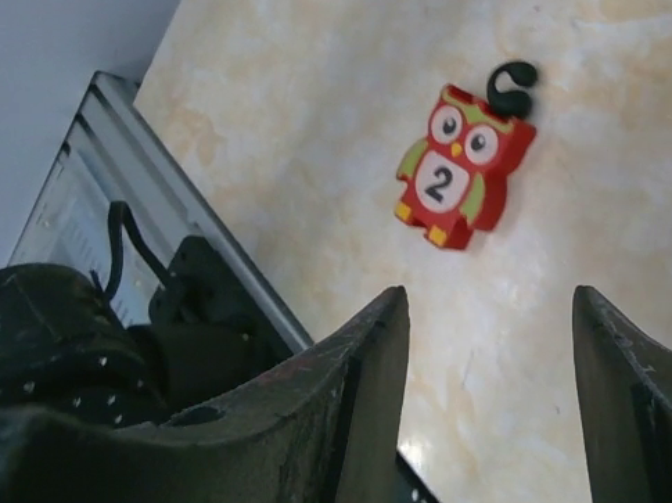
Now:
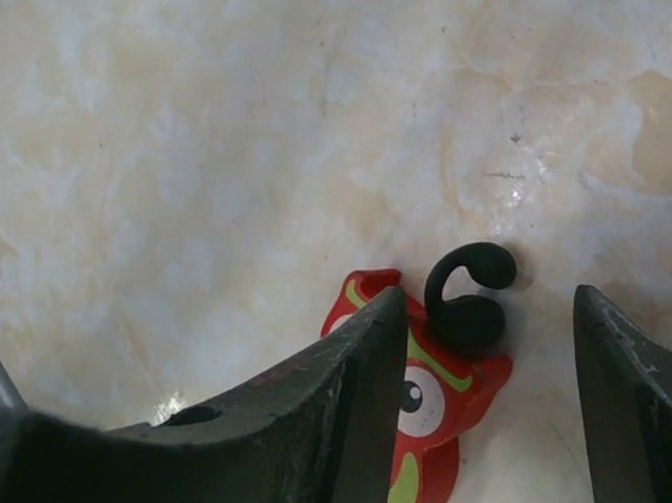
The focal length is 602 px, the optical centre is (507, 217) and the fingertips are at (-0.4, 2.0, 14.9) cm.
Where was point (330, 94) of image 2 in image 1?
[430, 4]
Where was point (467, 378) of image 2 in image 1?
[510, 128]
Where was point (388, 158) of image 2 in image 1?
[465, 33]
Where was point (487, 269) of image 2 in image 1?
[520, 73]
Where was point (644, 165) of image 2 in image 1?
[605, 8]
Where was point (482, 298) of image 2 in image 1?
[519, 91]
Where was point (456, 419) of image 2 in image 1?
[506, 153]
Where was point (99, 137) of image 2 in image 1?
[283, 57]
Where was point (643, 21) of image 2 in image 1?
out of view
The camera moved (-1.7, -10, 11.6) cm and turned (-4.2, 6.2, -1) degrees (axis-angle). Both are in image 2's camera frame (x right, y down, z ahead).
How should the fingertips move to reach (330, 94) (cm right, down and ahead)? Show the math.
Match in image 1: (430, 4)
Lens distortion: small
Without the rotation = (430, 4) rotated by (4.2, -6.2, 1) degrees = (364, -54)
Disparity in y = -54 - 94 = -148 px
Pixels from centre = -54 - 217 = -271 px
Depth = (focal length * move down - pixels from centre * move ahead) / disparity = (602 * (-10) - (-271) * 11.6) / (-148) = (-6020 - (-3143.6)) / (-148) = -2876.4 / (-148) = 19.4 cm
Right of the camera = (x - centre x) * depth / focal length = (330 - 507) * 19.4 / 602 = -5.7 cm
Down from the camera = (y - centre y) * depth / focal length = (94 - 217) * 19.4 / 602 = -4.0 cm
Offset = (right, down, depth) - fingertips = (-5.7, -4.0, 19.4) - (-0.4, 2.0, 14.9) = (-5.3, -6.0, 4.5) cm
Between the fingers? no
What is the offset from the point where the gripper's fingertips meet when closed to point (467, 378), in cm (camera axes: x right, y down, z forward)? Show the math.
Match in image 1: (510, 128)
Lens distortion: small
Without the rotation = (510, 128) rotated by (4.2, -6.2, 1) degrees = (446, 81)
Disparity in y = 81 - 378 = -297 px
Pixels from centre = 81 - 217 = -136 px
Depth = (focal length * move down - pixels from centre * move ahead) / disparity = (602 * (-10) - (-136) * 11.6) / (-297) = (-6020 - (-1577.6)) / (-297) = -4442.4 / (-297) = 15.0 cm
Right of the camera = (x - centre x) * depth / focal length = (467 - 507) * 15.0 / 602 = -1.0 cm
Down from the camera = (y - centre y) * depth / focal length = (378 - 217) * 15.0 / 602 = 4.0 cm
Offset = (right, down, depth) - fingertips = (-1.0, 4.0, 15.0) - (-0.4, 2.0, 14.9) = (-0.6, 2.0, 0.1) cm
Between the fingers? maybe
